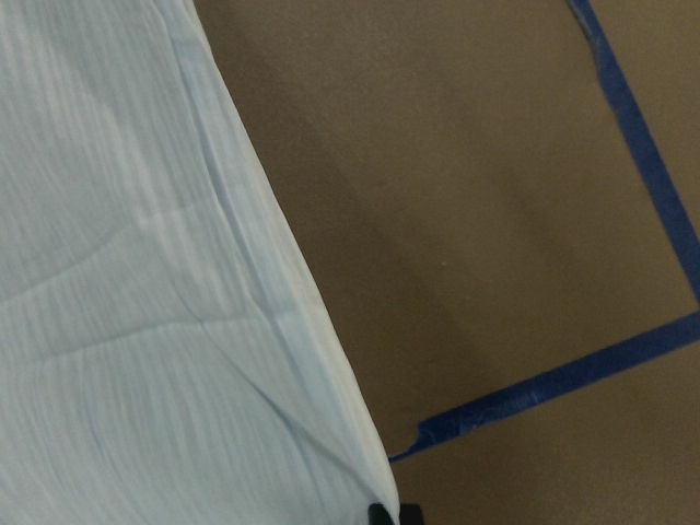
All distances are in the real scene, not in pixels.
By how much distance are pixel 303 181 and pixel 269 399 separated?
8.4 cm

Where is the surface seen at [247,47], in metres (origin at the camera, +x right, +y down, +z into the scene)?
(-0.042, -0.086, 0.205)

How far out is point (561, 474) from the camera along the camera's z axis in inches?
7.38

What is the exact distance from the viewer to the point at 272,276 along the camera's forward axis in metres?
0.19

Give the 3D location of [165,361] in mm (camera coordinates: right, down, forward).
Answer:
(-70, 38, 191)

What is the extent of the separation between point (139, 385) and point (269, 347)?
0.05 meters

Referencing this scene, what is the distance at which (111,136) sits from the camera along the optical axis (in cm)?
19.6

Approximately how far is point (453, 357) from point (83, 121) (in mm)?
170

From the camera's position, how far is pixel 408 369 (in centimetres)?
19.2

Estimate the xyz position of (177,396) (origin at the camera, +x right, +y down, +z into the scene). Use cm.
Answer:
(-6.5, 5.1, 19.0)

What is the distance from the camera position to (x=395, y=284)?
0.640 feet

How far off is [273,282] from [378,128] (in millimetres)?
73

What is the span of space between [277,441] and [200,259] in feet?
0.24

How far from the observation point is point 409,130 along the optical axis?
200 mm

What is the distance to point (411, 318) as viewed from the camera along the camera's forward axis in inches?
7.63

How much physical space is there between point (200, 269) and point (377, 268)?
6.7cm

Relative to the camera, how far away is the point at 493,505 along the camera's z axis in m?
0.19

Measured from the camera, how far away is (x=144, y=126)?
0.20 metres
